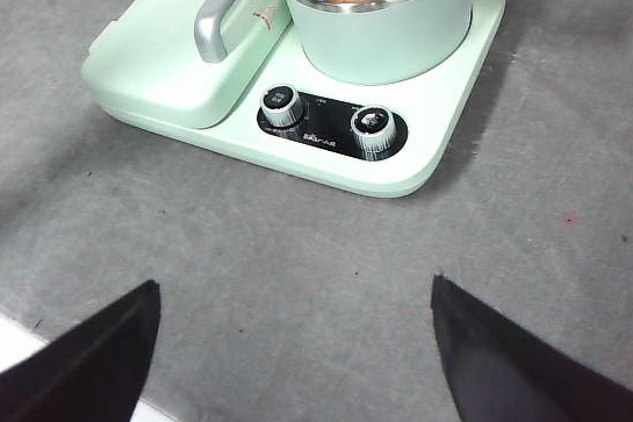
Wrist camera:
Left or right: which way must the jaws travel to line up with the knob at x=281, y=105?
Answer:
left
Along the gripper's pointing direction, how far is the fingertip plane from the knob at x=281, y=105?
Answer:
32.1 centimetres
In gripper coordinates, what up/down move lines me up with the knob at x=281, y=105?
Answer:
down by 3.5 centimetres
